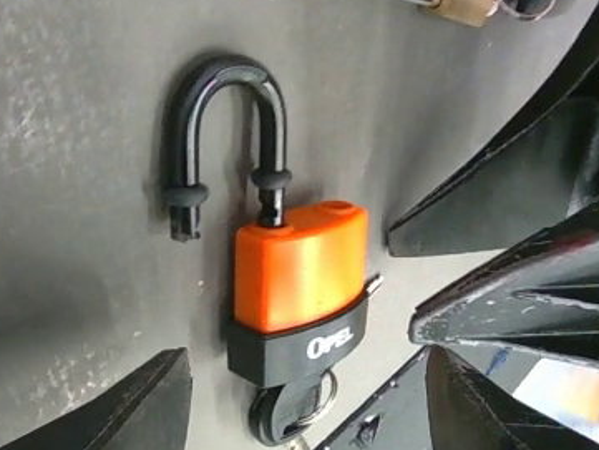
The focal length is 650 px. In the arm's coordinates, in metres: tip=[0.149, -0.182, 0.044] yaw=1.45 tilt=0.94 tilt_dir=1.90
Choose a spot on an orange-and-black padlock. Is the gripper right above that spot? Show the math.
Orange-and-black padlock: at (297, 281)
Spot straight below the gripper: (196, 310)
Offset right in the image ~ 0.018 m
Offset up in the image ~ 0.007 m
Image right, in the arm's axes = (cos(yaw), sin(yaw)) = (cos(1.45), sin(1.45)) = (0.121, 0.993)
Image up, in the arm's axes = (-sin(yaw), cos(yaw)) = (-0.993, 0.121)
Move = offset right * image right + offset up * image up = 0.018 * (0.121, 0.993) + 0.007 * (-0.993, 0.121) = (-0.005, 0.019) m
New position = tip + move = (0.149, -0.182) + (-0.005, 0.019) = (0.144, -0.163) m
Length of the move = sqrt((-0.005)**2 + 0.019**2) = 0.01965 m
Lined up (within 0.02 m)? 0.01965 < 0.02, so yes
